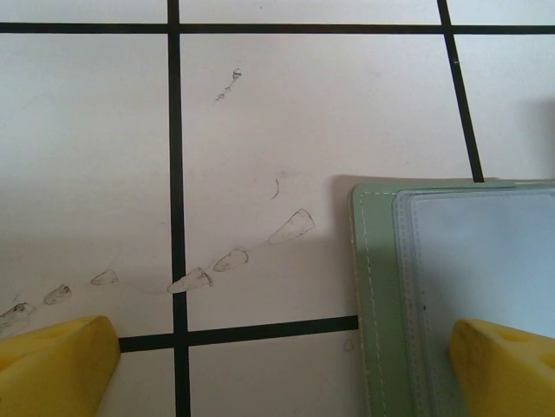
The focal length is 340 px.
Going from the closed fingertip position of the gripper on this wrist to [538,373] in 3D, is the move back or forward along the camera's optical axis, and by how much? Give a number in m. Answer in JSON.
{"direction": "back", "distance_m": 0.029}

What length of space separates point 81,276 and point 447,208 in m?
0.114

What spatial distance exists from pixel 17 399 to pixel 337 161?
98 mm

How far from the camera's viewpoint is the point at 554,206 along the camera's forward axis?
0.114 meters

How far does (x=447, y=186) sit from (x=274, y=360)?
7.9 centimetres

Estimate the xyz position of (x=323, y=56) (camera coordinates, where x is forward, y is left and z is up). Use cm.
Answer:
(11.9, -1.7, 5.4)

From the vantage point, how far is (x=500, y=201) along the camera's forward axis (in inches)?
4.42

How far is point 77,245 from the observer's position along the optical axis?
9.9cm

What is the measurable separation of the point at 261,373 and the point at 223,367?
11 millimetres

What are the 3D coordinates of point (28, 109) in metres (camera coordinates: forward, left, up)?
(0.105, 0.077, 0.031)

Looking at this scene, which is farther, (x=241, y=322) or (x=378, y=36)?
(x=378, y=36)

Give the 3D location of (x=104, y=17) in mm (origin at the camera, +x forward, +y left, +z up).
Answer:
(114, 57, 64)

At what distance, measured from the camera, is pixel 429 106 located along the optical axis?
4.70 inches

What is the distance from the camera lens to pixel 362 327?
0.099 m

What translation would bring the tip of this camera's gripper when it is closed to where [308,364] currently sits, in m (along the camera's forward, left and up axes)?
(0.005, -0.008, -0.010)

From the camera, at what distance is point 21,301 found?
94 mm

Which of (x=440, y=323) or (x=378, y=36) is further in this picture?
(x=378, y=36)

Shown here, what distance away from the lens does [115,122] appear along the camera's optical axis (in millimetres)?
107

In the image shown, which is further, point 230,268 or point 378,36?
point 378,36

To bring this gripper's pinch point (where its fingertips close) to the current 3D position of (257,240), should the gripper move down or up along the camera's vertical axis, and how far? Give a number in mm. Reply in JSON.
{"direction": "up", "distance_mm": 25}

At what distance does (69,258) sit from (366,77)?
111 millimetres

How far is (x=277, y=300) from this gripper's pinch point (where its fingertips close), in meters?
0.011

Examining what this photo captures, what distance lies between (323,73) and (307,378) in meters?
0.097

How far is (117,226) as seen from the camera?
0.330 feet

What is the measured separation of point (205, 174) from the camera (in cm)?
10.7
